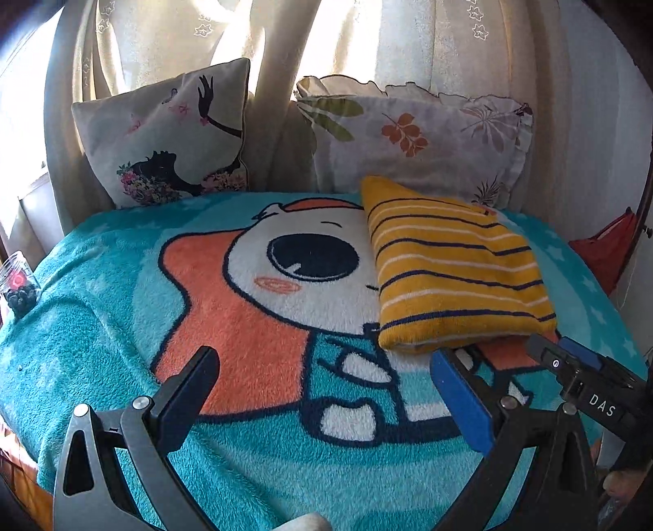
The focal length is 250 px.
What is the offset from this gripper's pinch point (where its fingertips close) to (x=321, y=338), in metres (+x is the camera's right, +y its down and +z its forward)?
(-0.003, 0.022, 0.084)

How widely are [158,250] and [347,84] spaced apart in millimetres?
400

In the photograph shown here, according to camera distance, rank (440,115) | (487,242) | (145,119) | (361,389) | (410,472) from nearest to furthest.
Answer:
(410,472) < (361,389) < (487,242) < (145,119) < (440,115)

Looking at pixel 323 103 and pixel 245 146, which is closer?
pixel 323 103

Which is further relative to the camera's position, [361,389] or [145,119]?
[145,119]

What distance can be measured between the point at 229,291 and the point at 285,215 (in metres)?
0.173

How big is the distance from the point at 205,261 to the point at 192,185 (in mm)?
204

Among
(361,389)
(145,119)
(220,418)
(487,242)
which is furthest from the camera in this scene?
(145,119)

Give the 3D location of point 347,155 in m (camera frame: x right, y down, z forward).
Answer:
(0.041, -0.208, 0.407)

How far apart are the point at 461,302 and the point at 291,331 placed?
15.1cm

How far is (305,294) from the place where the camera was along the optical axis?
0.256 meters

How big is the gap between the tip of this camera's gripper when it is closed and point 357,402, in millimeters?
76

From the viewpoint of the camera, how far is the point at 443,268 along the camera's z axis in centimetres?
21.9

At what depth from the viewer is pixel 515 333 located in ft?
0.599

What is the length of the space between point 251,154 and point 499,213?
0.543m

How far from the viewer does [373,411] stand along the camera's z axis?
0.163 m

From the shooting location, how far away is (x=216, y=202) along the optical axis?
0.418m

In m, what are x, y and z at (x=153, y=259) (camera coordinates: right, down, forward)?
(-0.239, -0.020, 0.290)

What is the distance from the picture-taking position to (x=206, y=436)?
0.135 meters

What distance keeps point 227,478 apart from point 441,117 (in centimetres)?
54.0

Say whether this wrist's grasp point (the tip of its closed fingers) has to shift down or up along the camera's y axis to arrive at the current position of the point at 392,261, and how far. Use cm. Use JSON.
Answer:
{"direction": "up", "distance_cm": 4.6}

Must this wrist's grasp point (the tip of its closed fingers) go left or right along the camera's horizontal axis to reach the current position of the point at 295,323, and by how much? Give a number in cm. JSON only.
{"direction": "left", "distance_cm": 2.7}

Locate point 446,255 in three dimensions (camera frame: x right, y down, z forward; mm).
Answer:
(122, -18, 230)

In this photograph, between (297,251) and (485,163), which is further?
(485,163)

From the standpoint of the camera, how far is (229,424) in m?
0.146

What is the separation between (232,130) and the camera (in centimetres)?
33.9

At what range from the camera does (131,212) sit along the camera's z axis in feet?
1.325
